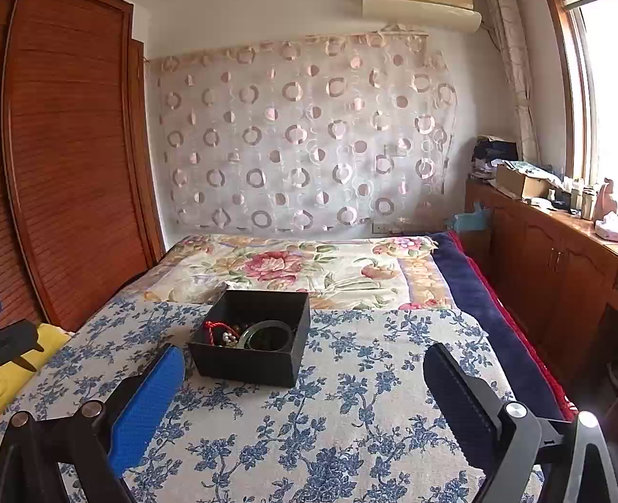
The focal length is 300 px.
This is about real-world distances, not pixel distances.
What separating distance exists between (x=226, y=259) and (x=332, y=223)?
1061 mm

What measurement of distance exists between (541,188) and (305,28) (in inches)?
75.42

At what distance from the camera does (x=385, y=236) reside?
7.378 ft

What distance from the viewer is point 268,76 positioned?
1.879 metres

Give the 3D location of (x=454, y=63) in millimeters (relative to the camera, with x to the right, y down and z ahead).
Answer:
(1099, -1433, 1714)

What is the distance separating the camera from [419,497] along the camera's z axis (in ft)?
0.578

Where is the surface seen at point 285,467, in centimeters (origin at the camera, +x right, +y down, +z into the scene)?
(-2.1, 19.9, 22.1)

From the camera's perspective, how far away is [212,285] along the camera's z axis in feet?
3.829

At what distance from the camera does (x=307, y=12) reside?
66.42 inches

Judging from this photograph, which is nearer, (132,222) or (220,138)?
(132,222)

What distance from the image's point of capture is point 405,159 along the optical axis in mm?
2013

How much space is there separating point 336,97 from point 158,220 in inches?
68.40

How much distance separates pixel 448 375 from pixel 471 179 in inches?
91.72

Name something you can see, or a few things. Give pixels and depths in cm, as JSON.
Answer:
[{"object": "cloth", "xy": [329, 446], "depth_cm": 24.2}, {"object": "box", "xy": [252, 340], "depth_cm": 37.5}]

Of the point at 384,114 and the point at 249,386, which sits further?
the point at 384,114

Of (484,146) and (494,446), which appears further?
(484,146)

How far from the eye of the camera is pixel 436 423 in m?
0.249

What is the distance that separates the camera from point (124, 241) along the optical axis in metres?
1.193
